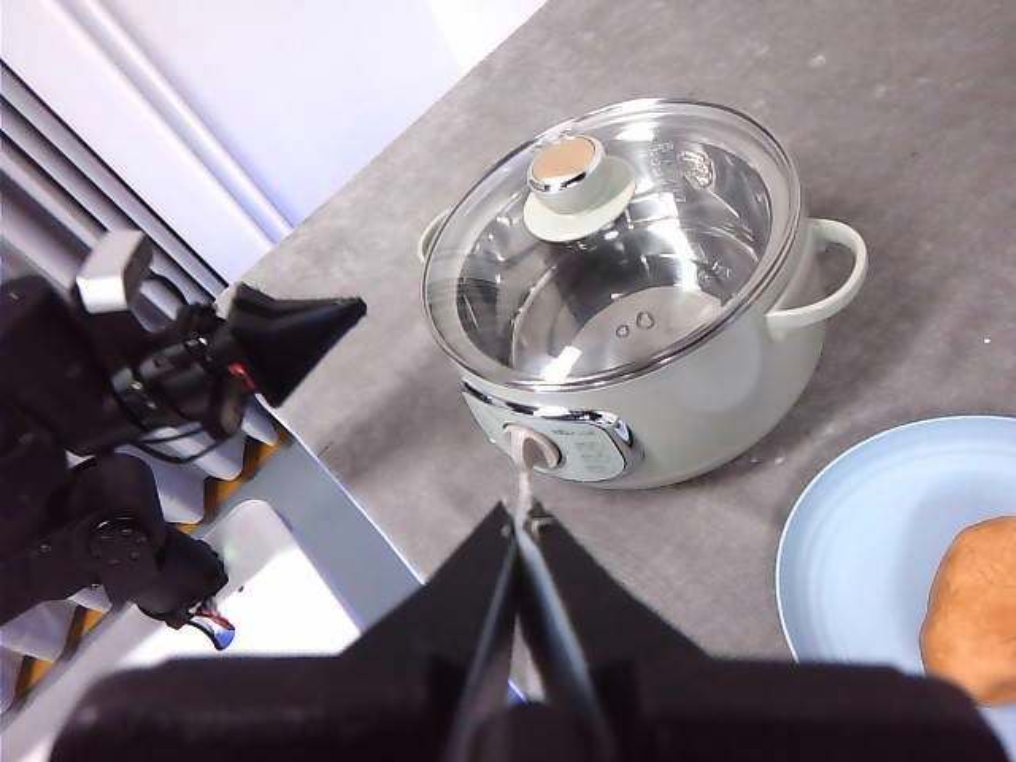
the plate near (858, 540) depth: 40.5 centimetres
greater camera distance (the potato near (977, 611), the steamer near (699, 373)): the steamer
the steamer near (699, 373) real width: 24.4 centimetres
